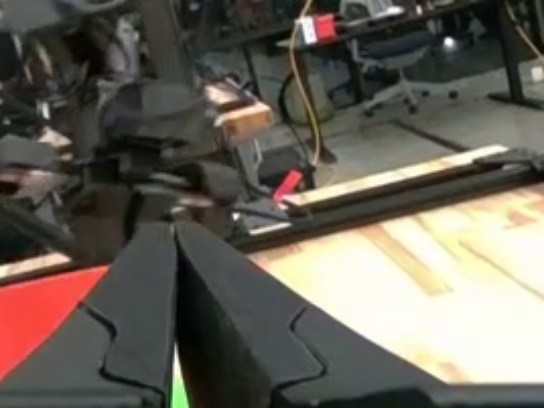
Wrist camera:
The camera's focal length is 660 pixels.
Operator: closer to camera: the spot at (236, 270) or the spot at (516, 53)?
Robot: spot at (236, 270)
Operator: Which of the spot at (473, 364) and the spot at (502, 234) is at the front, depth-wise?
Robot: spot at (473, 364)
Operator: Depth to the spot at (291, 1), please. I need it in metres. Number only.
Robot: 3.74
